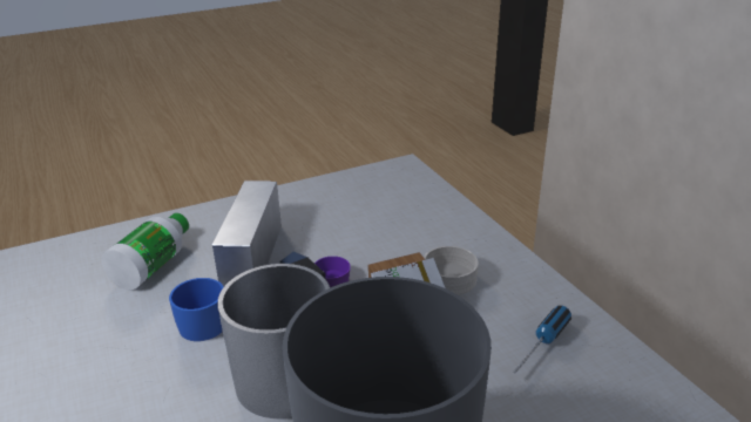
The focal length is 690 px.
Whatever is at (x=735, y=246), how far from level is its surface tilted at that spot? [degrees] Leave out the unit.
90
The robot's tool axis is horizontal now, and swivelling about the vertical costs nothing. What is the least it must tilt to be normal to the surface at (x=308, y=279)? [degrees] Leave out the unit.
1
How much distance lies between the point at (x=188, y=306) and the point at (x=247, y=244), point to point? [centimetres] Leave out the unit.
10.0
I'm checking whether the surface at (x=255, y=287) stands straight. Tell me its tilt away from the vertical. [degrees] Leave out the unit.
1
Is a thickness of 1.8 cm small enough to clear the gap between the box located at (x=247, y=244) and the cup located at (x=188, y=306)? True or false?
true
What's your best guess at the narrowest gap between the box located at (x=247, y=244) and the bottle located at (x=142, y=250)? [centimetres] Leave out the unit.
6.9
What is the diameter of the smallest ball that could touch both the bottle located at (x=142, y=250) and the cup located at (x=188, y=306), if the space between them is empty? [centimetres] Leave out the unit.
7.5
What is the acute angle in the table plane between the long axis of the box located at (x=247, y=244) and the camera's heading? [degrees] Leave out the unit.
5
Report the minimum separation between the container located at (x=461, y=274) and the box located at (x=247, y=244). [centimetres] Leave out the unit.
20.4
